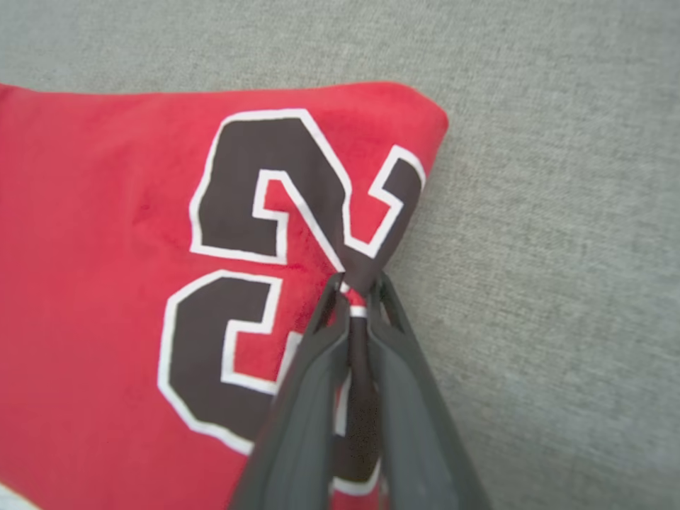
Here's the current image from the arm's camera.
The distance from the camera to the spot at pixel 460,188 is 110mm.
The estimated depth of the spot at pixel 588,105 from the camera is 106mm.
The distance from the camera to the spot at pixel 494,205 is 106mm.
